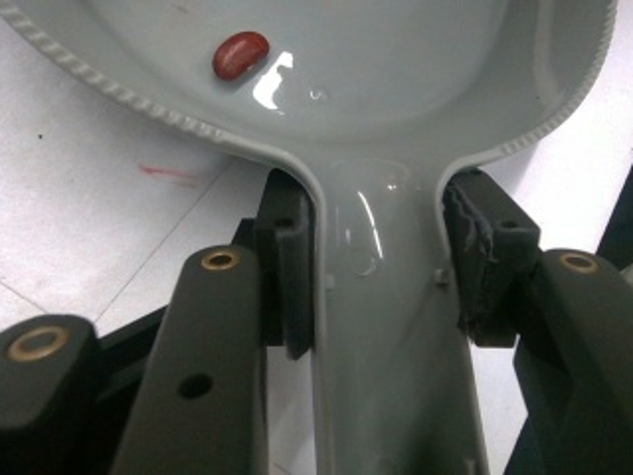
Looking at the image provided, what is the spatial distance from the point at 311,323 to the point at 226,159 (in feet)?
0.179

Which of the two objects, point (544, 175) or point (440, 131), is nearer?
point (440, 131)

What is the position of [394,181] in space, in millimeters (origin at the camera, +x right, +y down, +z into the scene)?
(16, -12, 88)

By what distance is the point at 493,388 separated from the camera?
0.388ft

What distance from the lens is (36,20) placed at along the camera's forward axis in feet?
0.232

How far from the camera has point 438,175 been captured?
0.088 meters

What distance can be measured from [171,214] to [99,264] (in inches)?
0.76

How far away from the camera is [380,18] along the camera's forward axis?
11.6 cm

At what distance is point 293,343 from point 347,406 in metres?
0.015

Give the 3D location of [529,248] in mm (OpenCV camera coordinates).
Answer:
(36, 2, 70)

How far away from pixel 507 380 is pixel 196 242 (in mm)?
94

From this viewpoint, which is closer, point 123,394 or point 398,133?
point 123,394

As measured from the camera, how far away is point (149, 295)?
0.102 metres

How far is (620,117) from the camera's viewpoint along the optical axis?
0.486 feet

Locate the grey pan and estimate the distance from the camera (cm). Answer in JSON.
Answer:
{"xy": [481, 60], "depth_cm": 11.9}

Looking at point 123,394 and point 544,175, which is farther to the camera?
point 544,175

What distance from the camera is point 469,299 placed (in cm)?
7.7

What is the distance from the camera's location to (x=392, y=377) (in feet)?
0.238
